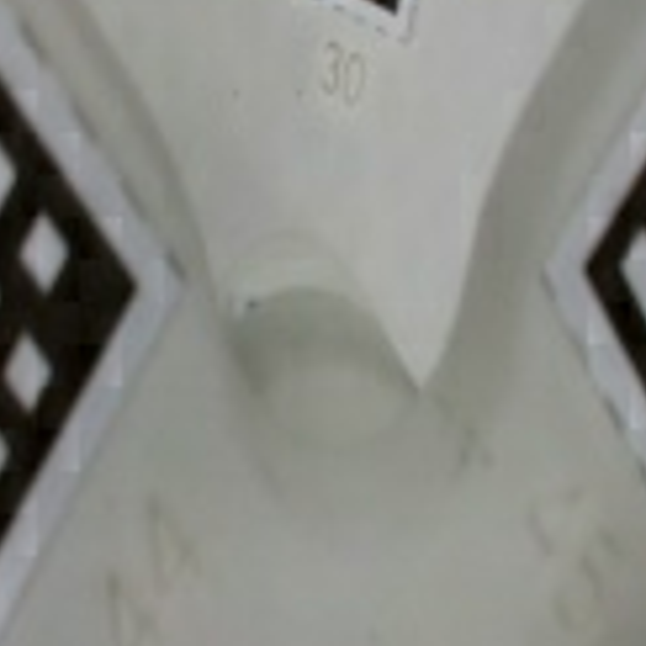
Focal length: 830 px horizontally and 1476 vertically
Input: Compute the depth of the spot at pixel (119, 357) in camera coordinates.
Output: 6.3 centimetres.
Input: Where along the depth axis is the spot at pixel (447, 13), counting from the camera?
Output: 18.3 centimetres.
Input: If I'm looking through this camera, how far away is the spot at pixel (7, 468)?
Output: 6.4 centimetres.
Input: What depth does the camera see the spot at pixel (182, 373) at?
Output: 6.4 centimetres.
Input: How far away from the viewer does the spot at pixel (18, 479) sit?
Output: 6.4 centimetres.
Input: At what distance from the camera does the spot at pixel (553, 267) appear?
Output: 6.4 centimetres.
Input: Distance from camera to the spot at pixel (82, 479): does it exceed 5 centimetres? (yes/no)
Output: Yes.
